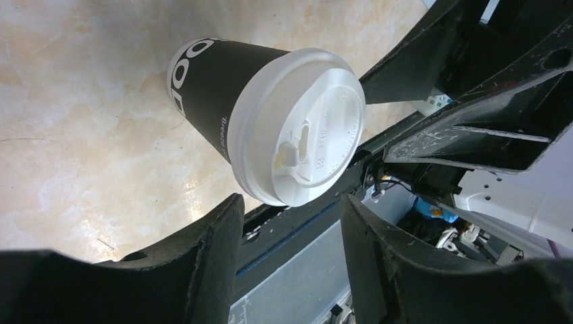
Operator: Is the spot at pixel x=324, y=129 in front of the spot at pixel x=146, y=177, as seen from the camera? (Y/N)
Robot: Y.
Operator: Is the spot at pixel x=136, y=244 in front of the spot at pixel x=188, y=289, as seen from the camera? (Y/N)
Robot: N.
Operator: Is the spot at pixel x=297, y=214 in front of the spot at pixel x=340, y=280, as seen from the camera? (Y/N)
Robot: Y.
